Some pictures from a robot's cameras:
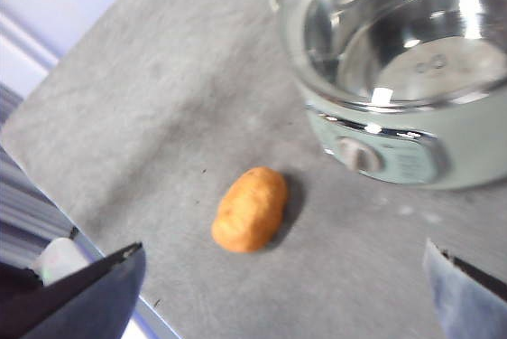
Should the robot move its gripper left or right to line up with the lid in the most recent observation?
Right
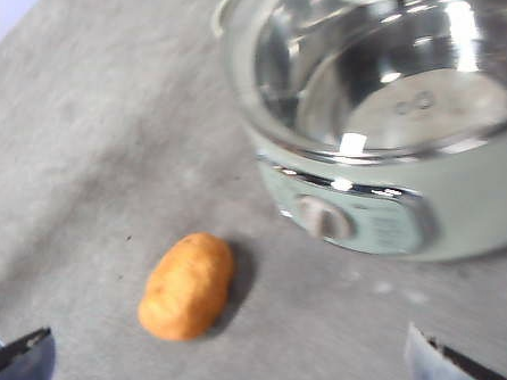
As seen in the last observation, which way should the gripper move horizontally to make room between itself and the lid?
Left
